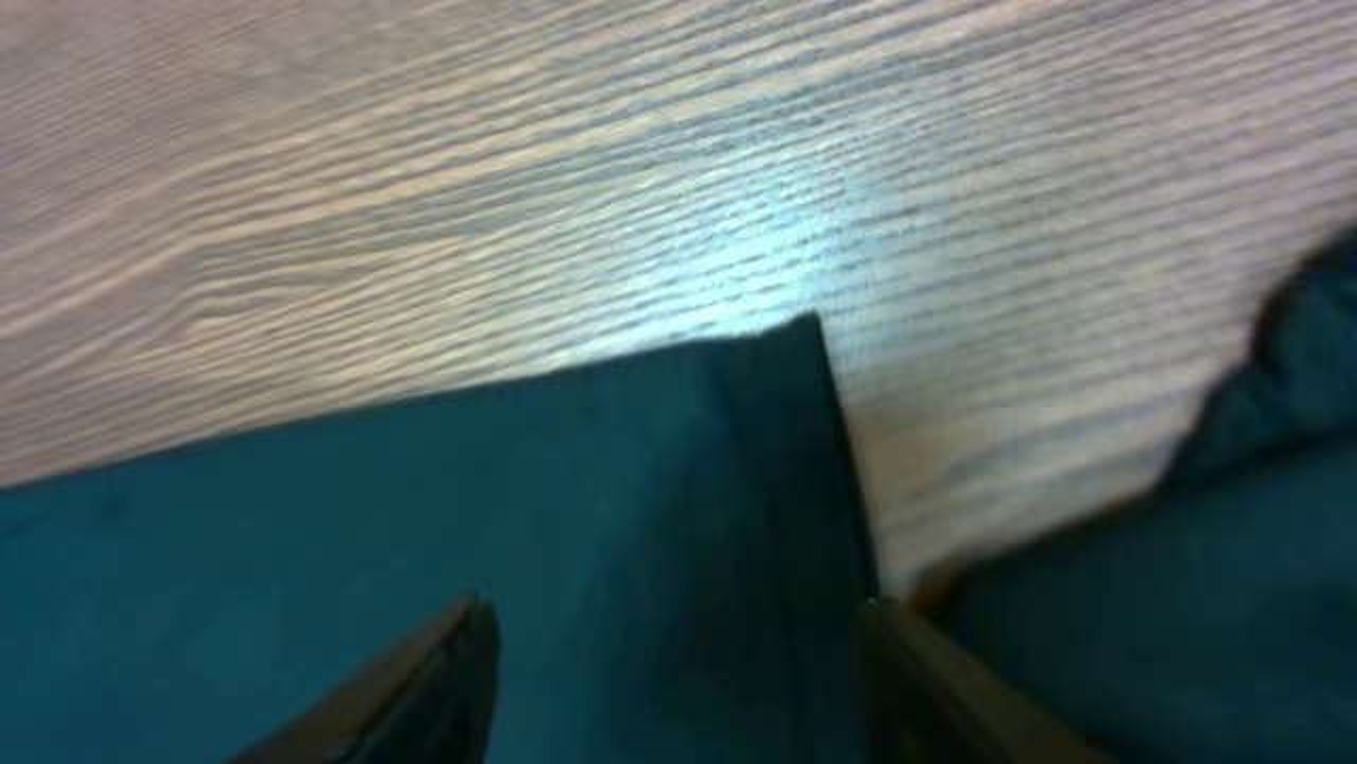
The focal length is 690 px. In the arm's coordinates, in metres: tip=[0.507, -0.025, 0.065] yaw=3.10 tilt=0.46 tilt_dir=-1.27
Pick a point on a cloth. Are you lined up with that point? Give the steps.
Cloth: pixel (620, 495)
Where the gripper would land: (720, 530)
Error right in the image: about -0.024 m
Error up in the image: about 0.008 m
Image right, in the arm's axes = (cos(yaw), sin(yaw)) = (cos(3.10), sin(3.10)) = (-0.999, 0.042)
Image up, in the arm's axes = (-sin(yaw), cos(yaw)) = (-0.042, -0.999)
Move = error right * image right + error up * image up = -0.024 * (-0.999, 0.042) + 0.008 * (-0.042, -0.999) = (0.024, -0.009) m
Goal = tip + move = (0.507, -0.025) + (0.024, -0.009) = (0.531, -0.034) m
Length of the move = sqrt(0.024^2 + (-0.009)^2) = 0.026 m
Lined up (within 0.02 m)? 0.026 >= 0.02, so no
